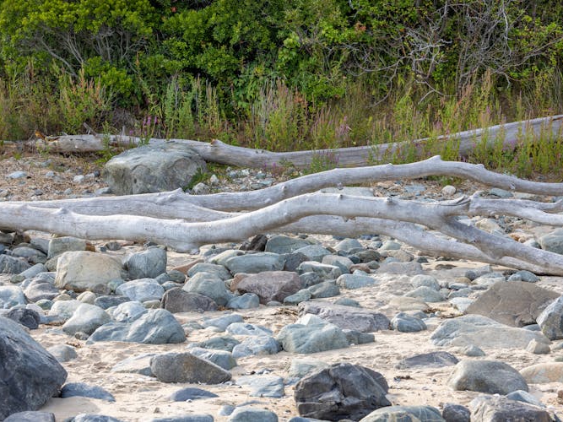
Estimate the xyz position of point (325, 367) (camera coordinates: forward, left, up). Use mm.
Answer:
(5068, -154, -549)

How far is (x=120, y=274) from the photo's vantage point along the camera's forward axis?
884cm

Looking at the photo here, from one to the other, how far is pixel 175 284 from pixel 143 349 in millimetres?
2443

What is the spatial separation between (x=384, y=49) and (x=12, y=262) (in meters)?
12.5

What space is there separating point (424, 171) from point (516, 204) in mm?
2909

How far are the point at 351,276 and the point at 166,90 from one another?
455 inches

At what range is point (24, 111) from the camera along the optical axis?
18.5m

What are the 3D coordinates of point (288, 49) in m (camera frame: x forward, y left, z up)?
(20.00, -0.09, 2.24)

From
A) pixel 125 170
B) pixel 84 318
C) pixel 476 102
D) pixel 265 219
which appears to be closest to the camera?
pixel 84 318

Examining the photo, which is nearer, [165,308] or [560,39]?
[165,308]

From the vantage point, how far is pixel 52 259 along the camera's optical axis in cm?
965

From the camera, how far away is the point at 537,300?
7.07 metres

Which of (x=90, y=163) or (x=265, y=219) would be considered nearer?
(x=265, y=219)

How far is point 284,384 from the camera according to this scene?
5211 mm

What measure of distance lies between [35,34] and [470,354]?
48.3 feet

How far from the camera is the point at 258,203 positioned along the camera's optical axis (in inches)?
445

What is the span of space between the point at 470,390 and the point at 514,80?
16.4 meters

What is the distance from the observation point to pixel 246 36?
2029cm

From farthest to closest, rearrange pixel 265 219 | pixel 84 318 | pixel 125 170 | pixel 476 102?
pixel 476 102
pixel 125 170
pixel 265 219
pixel 84 318

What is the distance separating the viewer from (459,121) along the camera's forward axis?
17.4 m

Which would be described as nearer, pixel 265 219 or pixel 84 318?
pixel 84 318

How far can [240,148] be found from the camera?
16419 mm

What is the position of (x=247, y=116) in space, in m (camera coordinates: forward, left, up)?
(20.39, 0.48, 1.34)
